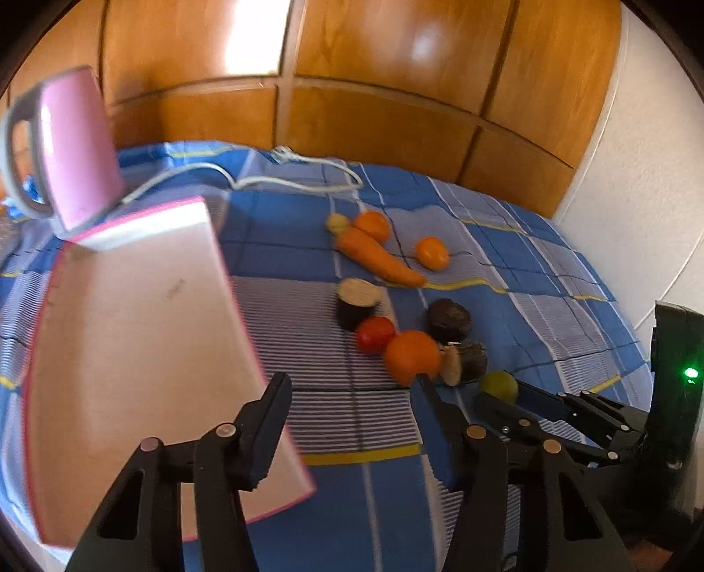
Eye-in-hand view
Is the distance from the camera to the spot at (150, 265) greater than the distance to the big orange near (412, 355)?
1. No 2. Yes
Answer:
2.
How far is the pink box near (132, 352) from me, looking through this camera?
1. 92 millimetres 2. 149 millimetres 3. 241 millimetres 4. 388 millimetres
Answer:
2.
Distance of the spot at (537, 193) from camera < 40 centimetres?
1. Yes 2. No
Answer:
2.
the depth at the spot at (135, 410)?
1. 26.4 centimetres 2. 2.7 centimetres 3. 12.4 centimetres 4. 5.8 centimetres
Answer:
3.
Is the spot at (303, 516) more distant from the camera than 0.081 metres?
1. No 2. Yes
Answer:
2.
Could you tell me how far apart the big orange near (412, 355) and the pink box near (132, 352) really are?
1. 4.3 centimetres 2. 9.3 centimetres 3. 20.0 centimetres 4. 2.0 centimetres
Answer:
3.
